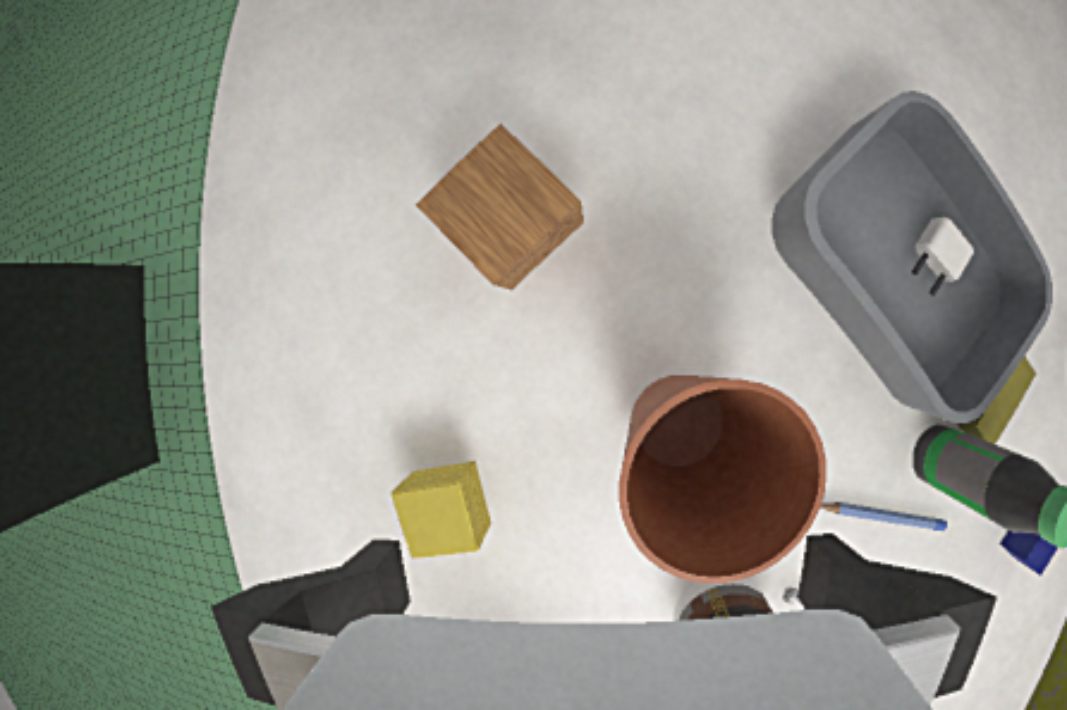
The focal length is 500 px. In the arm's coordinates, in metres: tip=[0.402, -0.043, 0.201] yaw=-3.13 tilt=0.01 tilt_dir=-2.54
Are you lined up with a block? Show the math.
Block: at (443, 510)
Going straight down, the gripper lands at: (598, 424)
Offset right in the picture ≈ -0.084 m
Offset up in the picture ≈ -0.038 m
Picture right, in the arm's axes = (cos(yaw), sin(yaw)) = (cos(-3.13), sin(-3.13)) = (-1.000, -0.012)
Picture up, in the arm's axes = (-sin(yaw), cos(yaw)) = (0.012, -1.000)
Move = offset right × picture right + offset up × picture up = -0.084 × (-1.000, -0.012) + (-0.038) × (0.012, -1.000) = (0.084, 0.039) m
Goal = tip + move = (0.402, -0.043) + (0.084, 0.039) = (0.486, -0.004) m
Length of the move = √(0.084² + 0.039²) = 0.093 m
Lined up (within 0.02 m)? 0.093 ≥ 0.02, so no
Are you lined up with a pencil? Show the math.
Pencil: at (883, 515)
Going straight down, the gripper lands at: (598, 424)
Offset right in the picture ≈ 0.192 m
Offset up in the picture ≈ -0.065 m
Picture right, in the arm's axes = (cos(yaw), sin(yaw)) = (cos(-3.13), sin(-3.13)) = (-1.000, -0.012)
Picture up, in the arm's axes = (-sin(yaw), cos(yaw)) = (0.012, -1.000)
Move = offset right × picture right + offset up × picture up = 0.192 × (-1.000, -0.012) + (-0.065) × (0.012, -1.000) = (-0.193, 0.063) m
Goal = tip + move = (0.402, -0.043) + (-0.193, 0.063) = (0.209, 0.020) m
Length of the move = √((-0.193)² + 0.063²) = 0.203 m
Lined up (within 0.02 m)? 0.203 ≥ 0.02, so no
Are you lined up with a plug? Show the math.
Plug: at (943, 252)
Going straight down, the gripper lands at: (598, 424)
Offset right in the picture ≈ 0.215 m
Offset up in the picture ≈ 0.110 m
Picture right, in the arm's axes = (cos(yaw), sin(yaw)) = (cos(-3.13), sin(-3.13)) = (-1.000, -0.012)
Picture up, in the arm's axes = (-sin(yaw), cos(yaw)) = (0.012, -1.000)
Move = offset right × picture right + offset up × picture up = 0.215 × (-1.000, -0.012) + 0.110 × (0.012, -1.000) = (-0.214, -0.113) m
Goal = tip + move = (0.402, -0.043) + (-0.214, -0.113) = (0.188, -0.156) m
Length of the move = √((-0.214)² + (-0.113)²) = 0.242 m
Lined up (within 0.02 m)? 0.242 ≥ 0.02, so no
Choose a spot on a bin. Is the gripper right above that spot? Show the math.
Bin: at (883, 256)
Going straight down, the gripper lands at: (598, 424)
Offset right in the picture ≈ 0.180 m
Offset up in the picture ≈ 0.105 m
Picture right, in the arm's axes = (cos(yaw), sin(yaw)) = (cos(-3.13), sin(-3.13)) = (-1.000, -0.012)
Picture up, in the arm's axes = (-sin(yaw), cos(yaw)) = (0.012, -1.000)
Move = offset right × picture right + offset up × picture up = 0.180 × (-1.000, -0.012) + 0.105 × (0.012, -1.000) = (-0.179, -0.107) m
Goal = tip + move = (0.402, -0.043) + (-0.179, -0.107) = (0.223, -0.150) m
Length of the move = √((-0.179)² + (-0.107)²) = 0.209 m
Lined up (within 0.02 m)? 0.209 ≥ 0.02, so no
